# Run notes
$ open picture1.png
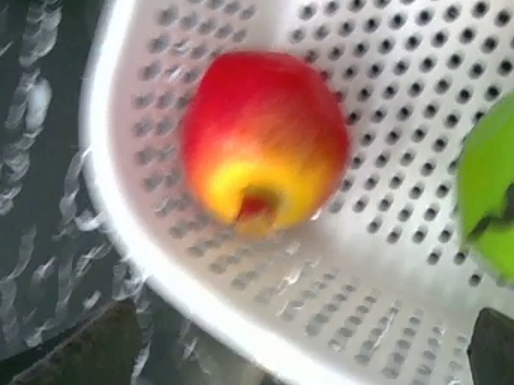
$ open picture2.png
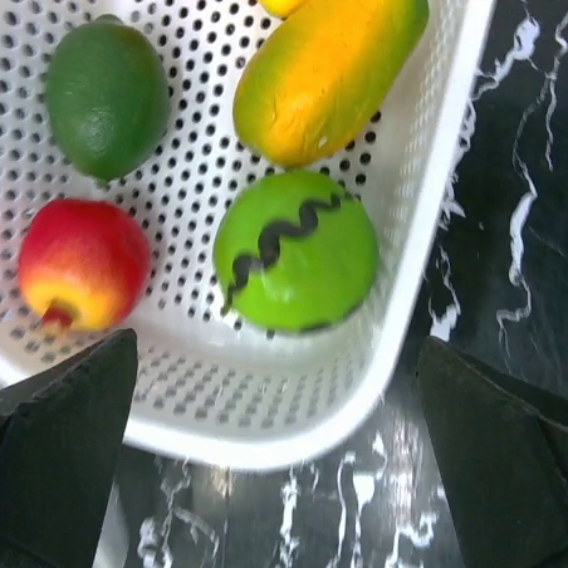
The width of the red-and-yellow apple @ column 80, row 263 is seven centimetres.
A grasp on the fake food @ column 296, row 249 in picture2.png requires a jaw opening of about eight centimetres.
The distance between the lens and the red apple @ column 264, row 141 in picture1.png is twenty-two centimetres.
